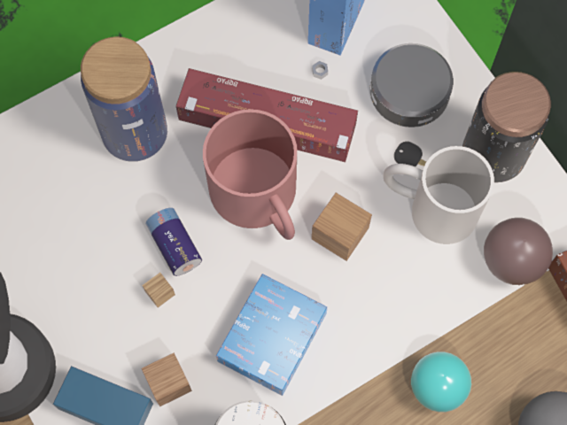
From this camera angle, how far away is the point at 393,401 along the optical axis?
1.10 metres

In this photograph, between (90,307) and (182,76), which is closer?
(90,307)

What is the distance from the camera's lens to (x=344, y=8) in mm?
1133

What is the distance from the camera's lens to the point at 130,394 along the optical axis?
1.07m

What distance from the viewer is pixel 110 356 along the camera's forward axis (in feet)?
3.67

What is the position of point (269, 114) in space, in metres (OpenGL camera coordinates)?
(-0.013, 0.095, -1.103)

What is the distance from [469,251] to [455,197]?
0.06 metres

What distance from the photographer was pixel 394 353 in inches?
44.01

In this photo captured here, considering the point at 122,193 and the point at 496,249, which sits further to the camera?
the point at 122,193

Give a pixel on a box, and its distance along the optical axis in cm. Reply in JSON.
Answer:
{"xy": [299, 112], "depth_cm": 116.6}

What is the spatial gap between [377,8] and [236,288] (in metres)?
0.35

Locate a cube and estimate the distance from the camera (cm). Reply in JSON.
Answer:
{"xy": [341, 227], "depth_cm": 111.7}

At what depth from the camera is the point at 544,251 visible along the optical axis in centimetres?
109.2

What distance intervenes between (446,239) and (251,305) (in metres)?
0.21

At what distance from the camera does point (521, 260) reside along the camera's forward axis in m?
1.09

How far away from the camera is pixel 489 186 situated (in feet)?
3.56

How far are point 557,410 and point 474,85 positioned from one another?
36.8cm

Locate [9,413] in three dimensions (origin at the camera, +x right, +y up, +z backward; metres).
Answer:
(-0.256, -0.188, -1.066)
